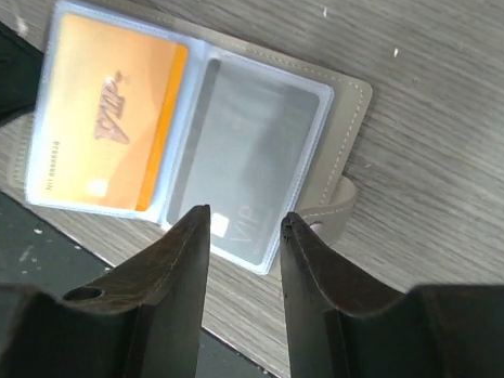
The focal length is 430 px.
<question>Where, right or left, would the orange VIP card located at (115,80) be in a left-right mirrored copy of the picture?</question>
<answer>right</answer>
<question>Should a person facing the camera turn left to look at the orange VIP card located at (115,80)?</question>
<answer>no</answer>
